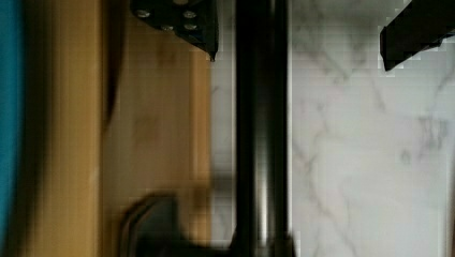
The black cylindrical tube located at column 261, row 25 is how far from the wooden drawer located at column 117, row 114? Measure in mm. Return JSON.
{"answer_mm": 63}
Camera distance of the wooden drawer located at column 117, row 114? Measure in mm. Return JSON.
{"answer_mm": 118}
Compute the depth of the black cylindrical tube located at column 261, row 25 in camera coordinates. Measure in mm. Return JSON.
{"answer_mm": 127}
